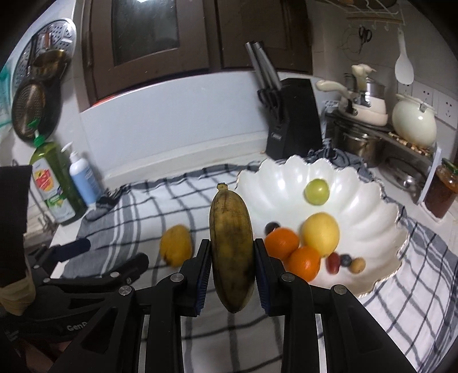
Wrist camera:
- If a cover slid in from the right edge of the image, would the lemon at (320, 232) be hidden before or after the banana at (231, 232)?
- before
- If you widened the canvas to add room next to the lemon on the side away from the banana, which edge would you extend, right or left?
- right
